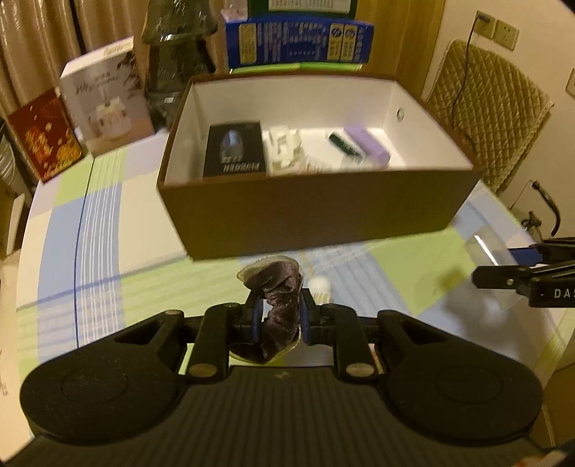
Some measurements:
In the actual world, the black carton near <235, 150> is how far from the dark hair scrunchie near <279, 305>? Measure in centimeters. Roughly 26.2 cm.
From the camera's point of view, which is nearer: the black carton near <235, 150> or the dark hair scrunchie near <279, 305>? The dark hair scrunchie.
What's nearer the camera in this picture, the checked tablecloth near <119, 252> or the brown cardboard box near <316, 212>? The brown cardboard box.
What is the true 3D distance from the spot at <319, 363> to the spot at <481, 167>? Measure in centimeters. Roughly 27.8 cm.
What's the camera depth reading for the white pill bottle near <320, 287>? Measure in centimeters. Roughly 25.6 cm.
Depth of the lilac block near <367, 146> from the viewer? Measure in centimeters. Roughly 40.5 cm.
At what distance from the camera does the spot at <288, 235> appear? Measure in centimeters. Roughly 28.2 cm.
I want to know how far the spot at <474, 328> is from the camera. Measure in centimeters. Roughly 24.4 cm.
